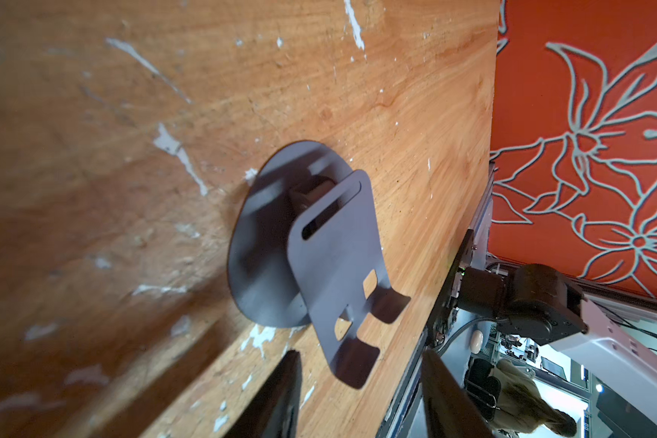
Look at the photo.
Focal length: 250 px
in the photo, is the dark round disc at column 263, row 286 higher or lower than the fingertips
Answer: higher
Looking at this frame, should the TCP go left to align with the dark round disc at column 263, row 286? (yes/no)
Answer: yes
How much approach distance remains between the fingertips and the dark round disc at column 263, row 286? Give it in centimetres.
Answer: roughly 2.1 cm
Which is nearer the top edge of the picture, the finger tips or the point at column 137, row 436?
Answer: the finger tips
